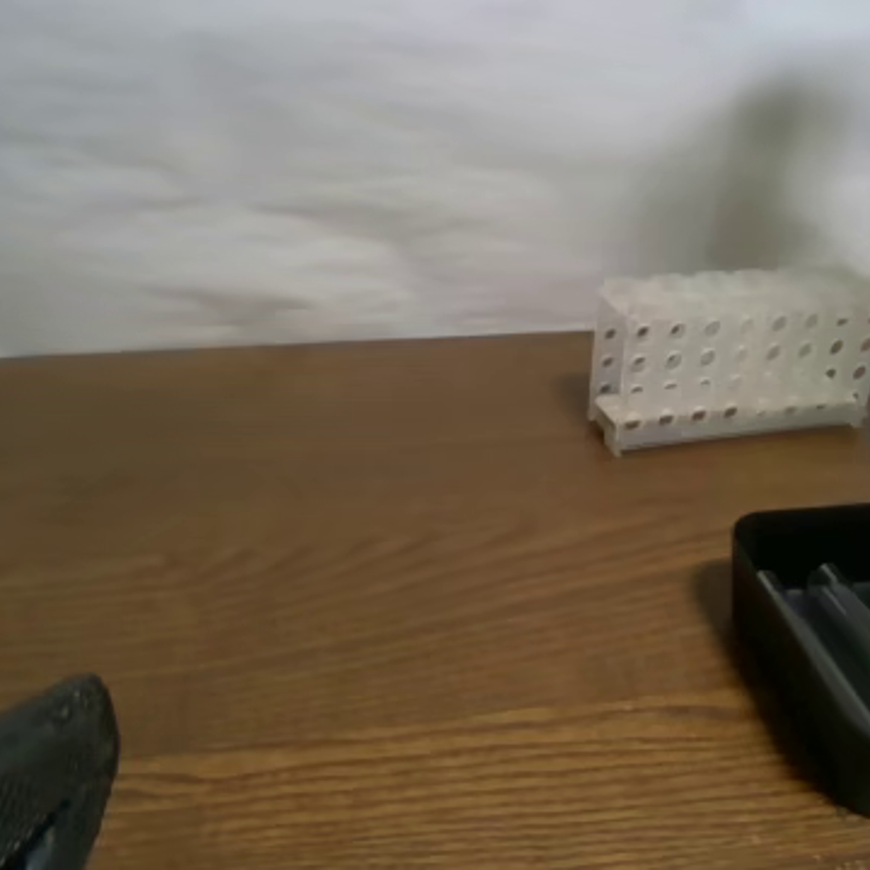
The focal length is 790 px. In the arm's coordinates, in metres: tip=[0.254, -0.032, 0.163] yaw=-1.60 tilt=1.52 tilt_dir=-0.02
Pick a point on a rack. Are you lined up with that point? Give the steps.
Rack: at (738, 358)
Going straight down, the gripper lands: below the image
Error right in the image: about 0.138 m
Error up in the image: about 0.373 m
Image right, in the arm's axes = (cos(yaw), sin(yaw)) = (cos(-1.60), sin(-1.60)) = (-0.029, -1.000)
Image up, in the arm's axes = (-sin(yaw), cos(yaw)) = (1.000, -0.029)
Move = error right * image right + error up * image up = 0.138 * (-0.029, -1.000) + 0.373 * (1.000, -0.029) = (0.369, -0.149) m
Goal = tip + move = (0.254, -0.032) + (0.369, -0.149) = (0.623, -0.181) m
Distance to move = sqrt(0.369^2 + (-0.149)^2) = 0.398 m
Lined up (within 0.02 m)? 0.398 >= 0.02, so no
